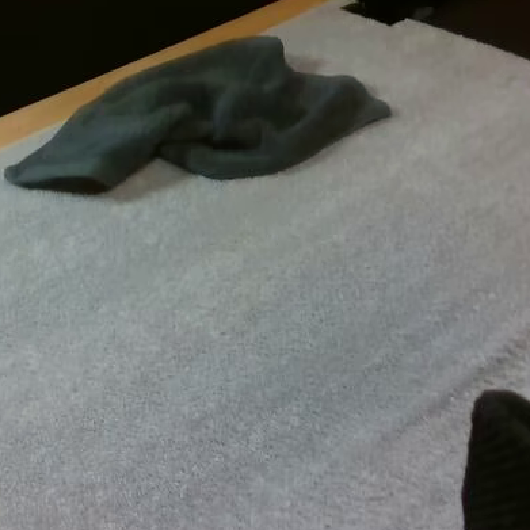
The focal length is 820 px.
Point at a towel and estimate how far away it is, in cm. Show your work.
Location: (225, 110)
Endpoints: (52, 140), (365, 88)
Size in the image = sqrt((365 - 52)^2 + (140 - 88)^2) = 317 px
Actual size: about 27.0 cm
Depth = focal length * actual size / size in the image = 820 * 27.0 / 317 = 69.8 cm
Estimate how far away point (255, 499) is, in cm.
42.8
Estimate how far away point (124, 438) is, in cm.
46.7
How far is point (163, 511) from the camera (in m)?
0.428
